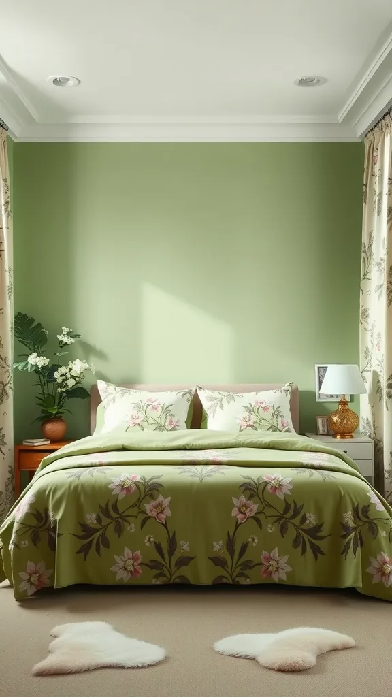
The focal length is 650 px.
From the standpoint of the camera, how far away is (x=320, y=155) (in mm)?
5109

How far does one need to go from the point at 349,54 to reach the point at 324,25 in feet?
1.26

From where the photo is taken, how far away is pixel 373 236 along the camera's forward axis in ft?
15.6

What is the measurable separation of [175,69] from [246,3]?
87 cm

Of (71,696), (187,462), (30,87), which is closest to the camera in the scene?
(71,696)

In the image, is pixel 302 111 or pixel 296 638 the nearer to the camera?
pixel 296 638

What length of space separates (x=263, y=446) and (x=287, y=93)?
2.50m

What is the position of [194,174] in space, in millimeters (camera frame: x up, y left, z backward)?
(1365, 13, -5109)

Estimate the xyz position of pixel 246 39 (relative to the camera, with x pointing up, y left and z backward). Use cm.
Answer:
(178, -29, -374)

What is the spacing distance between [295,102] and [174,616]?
3.58m

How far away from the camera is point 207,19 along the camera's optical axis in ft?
11.5

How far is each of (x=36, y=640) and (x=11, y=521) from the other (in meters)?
0.72

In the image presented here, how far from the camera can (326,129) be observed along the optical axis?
505cm

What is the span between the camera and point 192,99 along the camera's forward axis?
463 centimetres

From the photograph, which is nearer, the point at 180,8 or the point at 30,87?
the point at 180,8

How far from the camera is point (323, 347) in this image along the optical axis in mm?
5094

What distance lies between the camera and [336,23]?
3555 millimetres

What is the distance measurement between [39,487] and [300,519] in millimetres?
1248

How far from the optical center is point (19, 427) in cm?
507

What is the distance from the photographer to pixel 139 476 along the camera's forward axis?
10.3 feet

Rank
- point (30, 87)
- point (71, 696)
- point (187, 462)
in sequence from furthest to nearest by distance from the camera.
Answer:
1. point (30, 87)
2. point (187, 462)
3. point (71, 696)

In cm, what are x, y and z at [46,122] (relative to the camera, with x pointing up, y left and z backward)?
(173, 114, -498)

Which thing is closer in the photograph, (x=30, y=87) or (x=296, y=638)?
(x=296, y=638)
